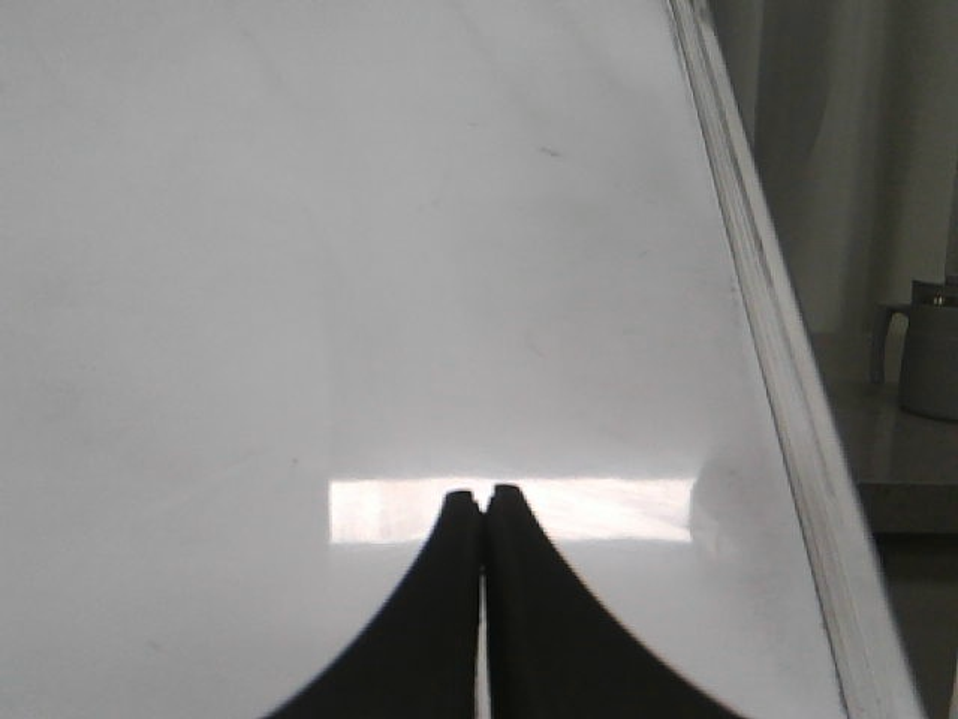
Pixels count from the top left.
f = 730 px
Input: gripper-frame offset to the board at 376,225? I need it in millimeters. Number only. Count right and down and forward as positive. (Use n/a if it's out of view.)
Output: [-43, -10, 207]
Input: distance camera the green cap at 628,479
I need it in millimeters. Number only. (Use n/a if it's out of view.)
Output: n/a
